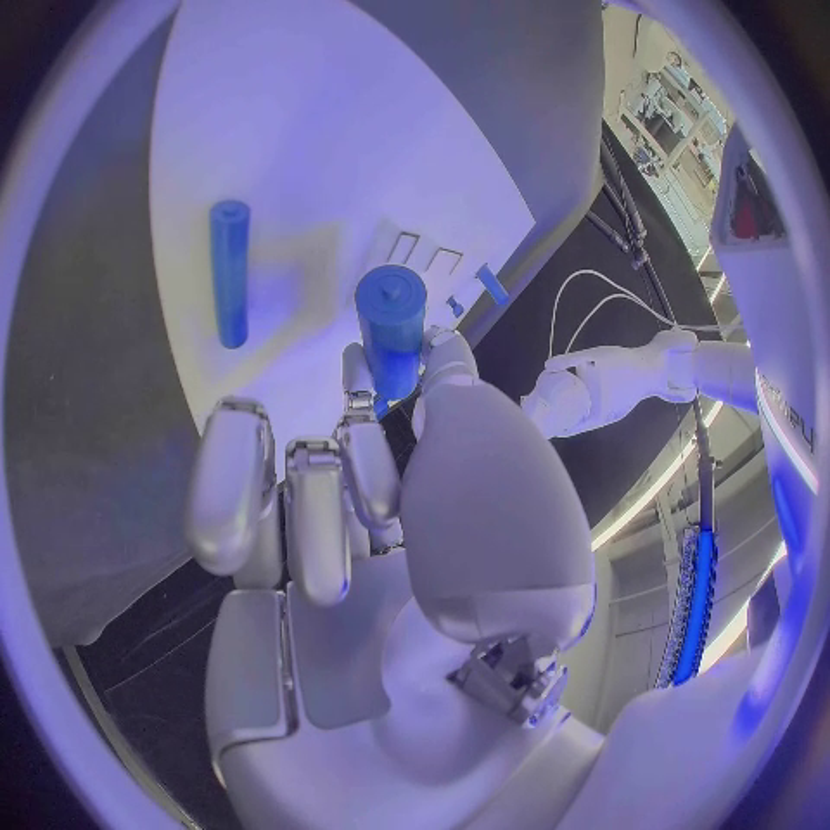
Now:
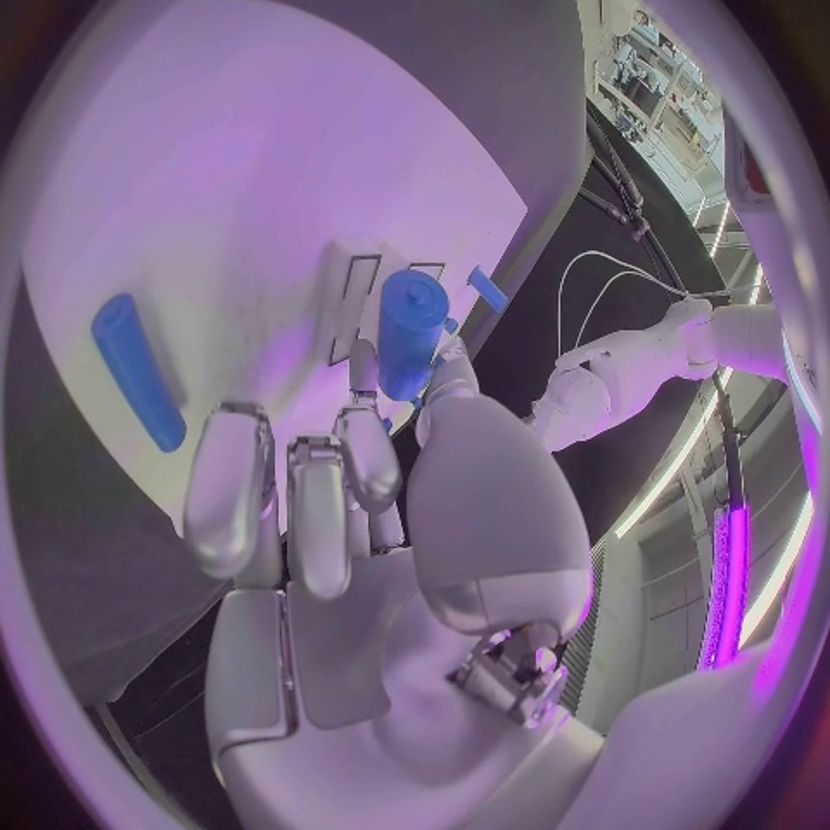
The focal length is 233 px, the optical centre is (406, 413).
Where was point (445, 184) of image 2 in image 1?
[471, 191]
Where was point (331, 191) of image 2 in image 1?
[394, 180]
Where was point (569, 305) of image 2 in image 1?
[564, 314]
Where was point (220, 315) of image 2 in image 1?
[298, 250]
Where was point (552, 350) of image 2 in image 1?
[544, 352]
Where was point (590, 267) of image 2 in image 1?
[587, 284]
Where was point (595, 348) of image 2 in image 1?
[582, 356]
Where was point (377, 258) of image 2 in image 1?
[417, 237]
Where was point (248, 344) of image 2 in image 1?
[309, 280]
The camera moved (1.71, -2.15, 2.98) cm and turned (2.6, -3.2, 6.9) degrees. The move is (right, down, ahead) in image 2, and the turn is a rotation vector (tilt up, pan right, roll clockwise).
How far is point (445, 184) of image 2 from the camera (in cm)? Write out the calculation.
Match in image 1: (471, 191)
Lens distortion: too large to triangulate
Estimated depth ≈ 11.1 cm
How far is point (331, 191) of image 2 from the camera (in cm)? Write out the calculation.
Match in image 1: (394, 180)
Lens distortion: too large to triangulate
Estimated depth ≈ 7.1 cm
